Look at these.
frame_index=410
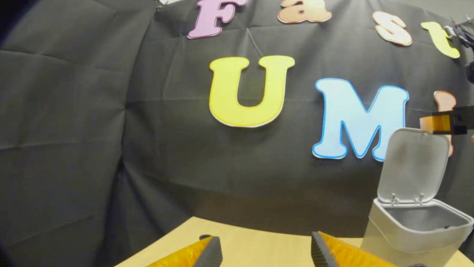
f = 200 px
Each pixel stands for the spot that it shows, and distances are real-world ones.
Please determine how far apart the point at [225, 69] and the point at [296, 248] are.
86.8 cm
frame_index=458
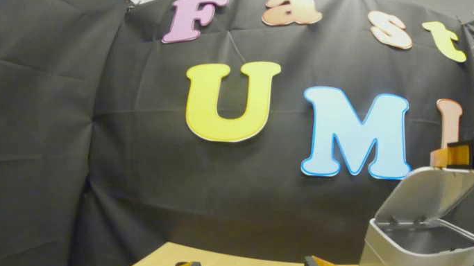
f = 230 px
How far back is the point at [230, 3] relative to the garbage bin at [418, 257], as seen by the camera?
71.7 cm
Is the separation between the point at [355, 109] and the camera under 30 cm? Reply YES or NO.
NO
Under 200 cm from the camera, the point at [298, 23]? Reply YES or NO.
YES
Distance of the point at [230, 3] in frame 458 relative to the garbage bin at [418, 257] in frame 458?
120.5 cm
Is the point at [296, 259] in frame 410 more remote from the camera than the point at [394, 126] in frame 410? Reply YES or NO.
NO
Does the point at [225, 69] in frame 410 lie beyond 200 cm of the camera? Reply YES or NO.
NO
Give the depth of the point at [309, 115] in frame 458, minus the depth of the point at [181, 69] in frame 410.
-13.4 cm
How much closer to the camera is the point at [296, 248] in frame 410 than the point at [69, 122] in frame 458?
22.2 cm
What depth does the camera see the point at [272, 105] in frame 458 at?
77.4 cm
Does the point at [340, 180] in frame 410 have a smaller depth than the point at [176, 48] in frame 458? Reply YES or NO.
YES
